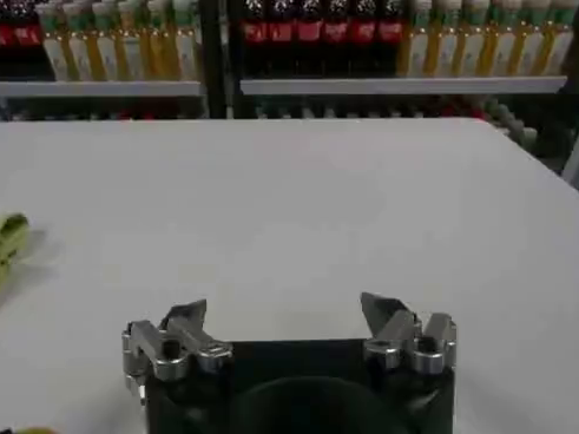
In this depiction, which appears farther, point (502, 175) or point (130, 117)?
point (130, 117)

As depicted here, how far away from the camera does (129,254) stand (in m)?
0.346

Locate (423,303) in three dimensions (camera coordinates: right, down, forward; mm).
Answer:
(103, 67, 302)

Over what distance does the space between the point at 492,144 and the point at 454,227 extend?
24.2 centimetres

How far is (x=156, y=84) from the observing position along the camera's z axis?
1.052m

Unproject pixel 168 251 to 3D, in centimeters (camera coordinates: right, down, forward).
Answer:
(-11.0, 3.2, 35.0)

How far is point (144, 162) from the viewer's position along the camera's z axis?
1.656 ft

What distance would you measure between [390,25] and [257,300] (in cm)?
94.8

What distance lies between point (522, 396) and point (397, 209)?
0.217 metres

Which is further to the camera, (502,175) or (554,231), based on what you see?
(502,175)

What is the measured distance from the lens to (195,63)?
1053 mm

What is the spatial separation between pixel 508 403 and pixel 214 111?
3.064ft

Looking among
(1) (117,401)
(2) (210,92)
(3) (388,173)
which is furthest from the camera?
(2) (210,92)

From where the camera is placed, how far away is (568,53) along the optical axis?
1.057 metres

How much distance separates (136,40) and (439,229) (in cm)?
97.8

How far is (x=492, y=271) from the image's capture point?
13.18 inches

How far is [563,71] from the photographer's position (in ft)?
3.511

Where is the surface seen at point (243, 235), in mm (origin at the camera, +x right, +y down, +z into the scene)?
(-44, 18, 373)

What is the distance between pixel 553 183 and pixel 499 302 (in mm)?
247

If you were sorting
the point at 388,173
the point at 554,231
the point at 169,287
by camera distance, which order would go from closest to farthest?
1. the point at 169,287
2. the point at 554,231
3. the point at 388,173

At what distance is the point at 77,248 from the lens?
1.151 ft

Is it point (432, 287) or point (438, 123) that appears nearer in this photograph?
point (432, 287)

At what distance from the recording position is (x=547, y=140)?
1174 mm
